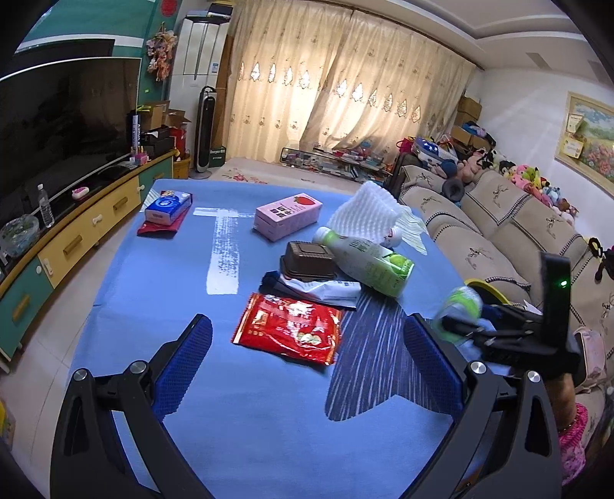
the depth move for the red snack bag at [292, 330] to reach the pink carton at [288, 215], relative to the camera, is farther
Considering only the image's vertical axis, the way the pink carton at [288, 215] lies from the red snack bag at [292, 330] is up.
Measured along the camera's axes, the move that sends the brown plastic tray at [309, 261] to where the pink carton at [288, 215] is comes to 31 mm left, 68 mm up and 77 mm forward.
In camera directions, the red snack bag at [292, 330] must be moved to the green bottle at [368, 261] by 97 mm right, 69 mm up and 70 mm forward.
